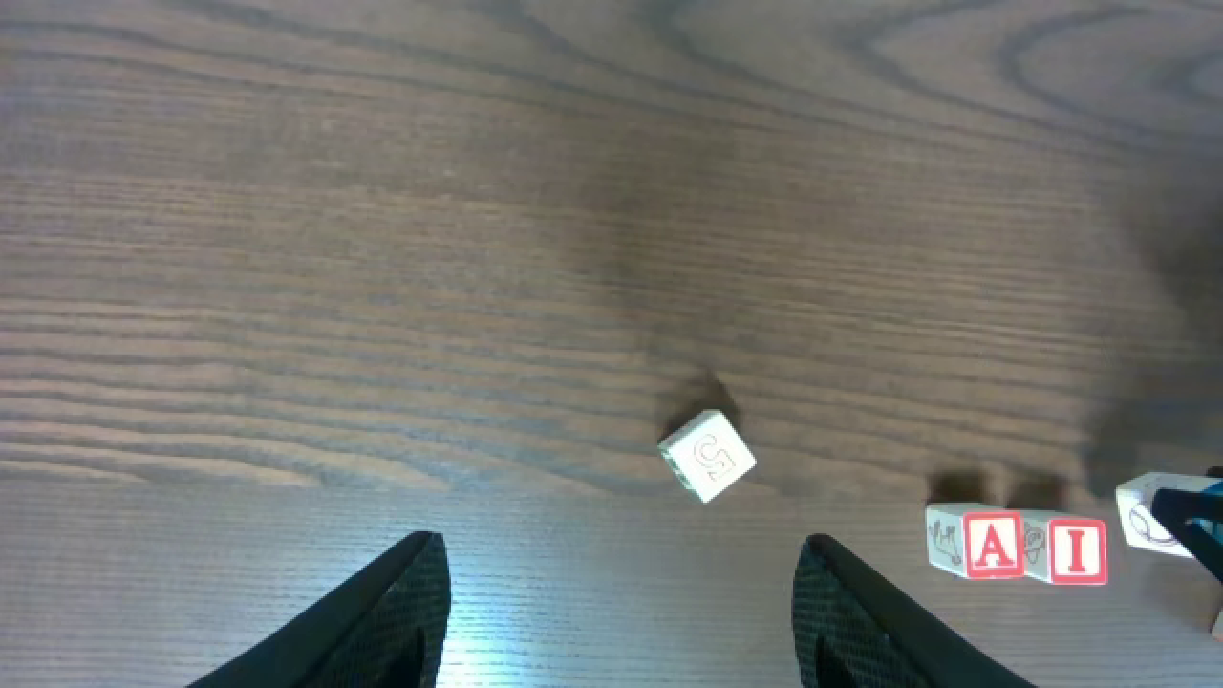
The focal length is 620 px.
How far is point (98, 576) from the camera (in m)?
0.274
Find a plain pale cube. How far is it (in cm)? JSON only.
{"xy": [1143, 532], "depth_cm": 30.2}
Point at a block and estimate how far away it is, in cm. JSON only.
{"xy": [708, 455], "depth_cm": 27.8}
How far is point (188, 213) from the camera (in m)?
0.295
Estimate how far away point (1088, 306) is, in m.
0.341
